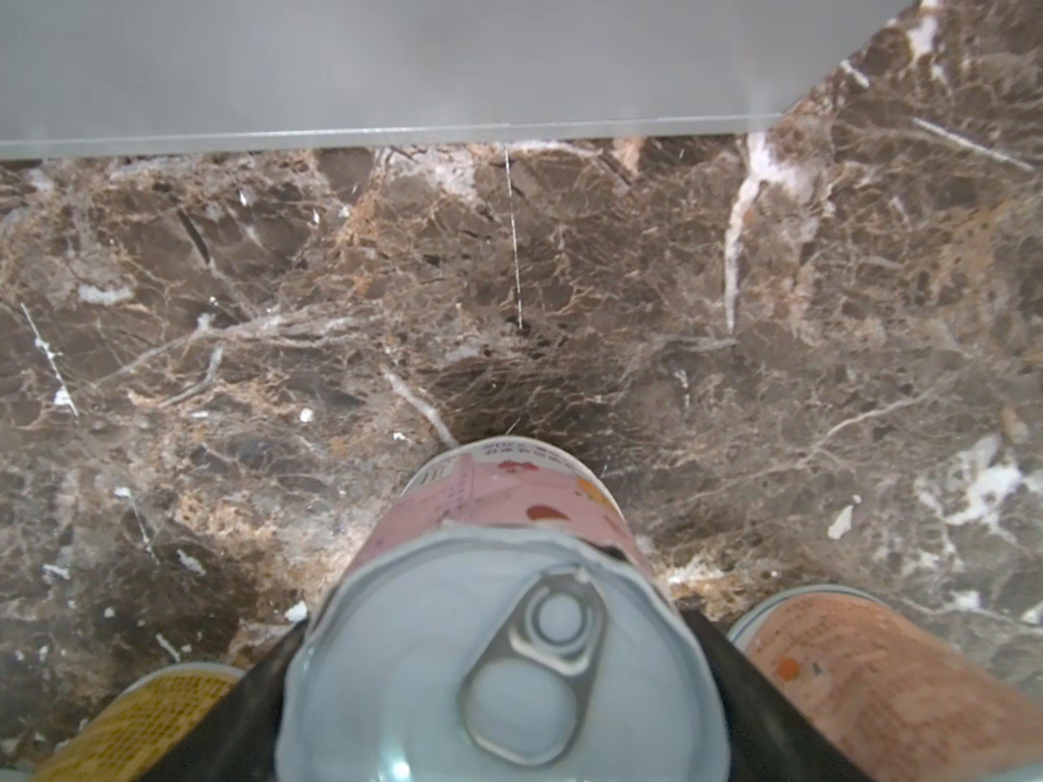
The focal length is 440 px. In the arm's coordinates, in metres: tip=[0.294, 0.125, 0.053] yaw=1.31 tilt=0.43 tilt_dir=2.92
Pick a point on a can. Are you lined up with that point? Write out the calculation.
Can: pixel (908, 707)
Where the gripper would land: (496, 636)
Offset right in the image: about 0.090 m
Offset up in the image: about -0.015 m
Image right, in the arm's axes = (cos(yaw), sin(yaw)) = (cos(1.31), sin(1.31)) = (0.258, 0.966)
Image up, in the arm's axes = (-sin(yaw), cos(yaw)) = (-0.966, 0.258)
Move = offset right * image right + offset up * image up = 0.090 * (0.258, 0.966) + (-0.015) * (-0.966, 0.258) = (0.038, 0.083) m
Goal = tip + move = (0.294, 0.125) + (0.038, 0.083) = (0.332, 0.208) m
Distance to move = sqrt(0.038^2 + 0.083^2) = 0.091 m
Lined up (within 0.02 m)? 0.091 >= 0.02, so no
